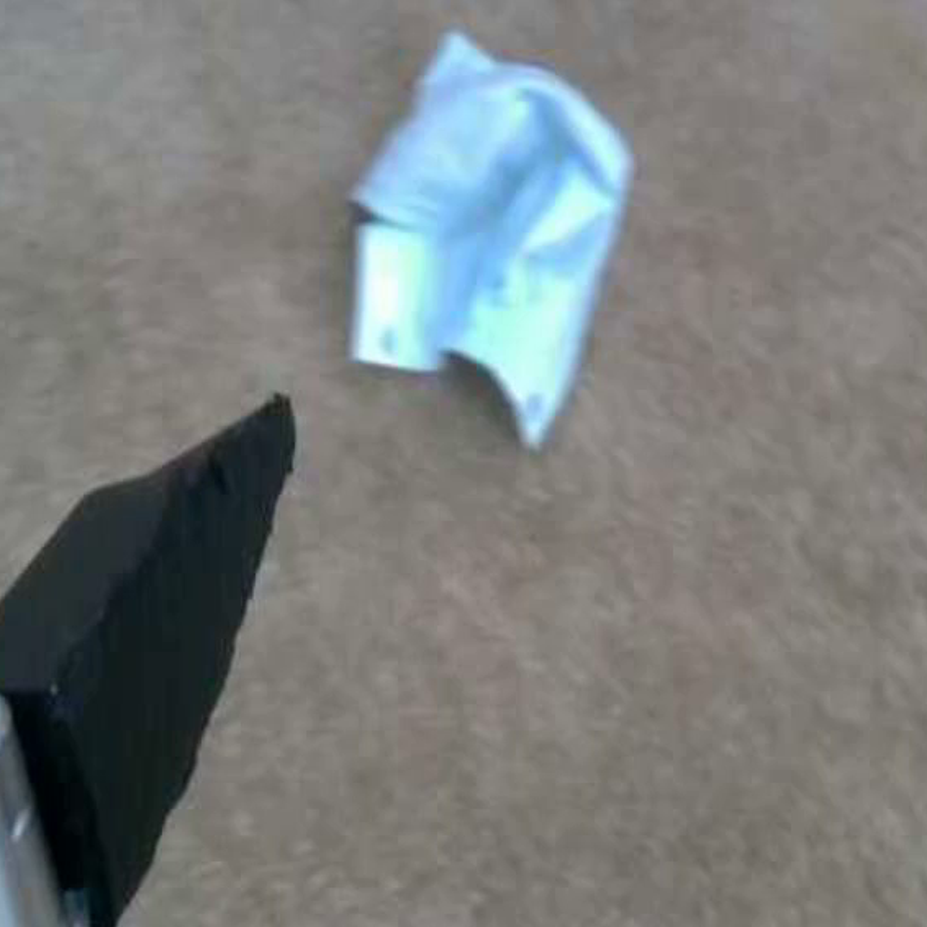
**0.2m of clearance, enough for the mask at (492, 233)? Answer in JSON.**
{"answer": true}

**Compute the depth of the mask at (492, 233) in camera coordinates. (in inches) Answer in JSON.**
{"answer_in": 10.7}

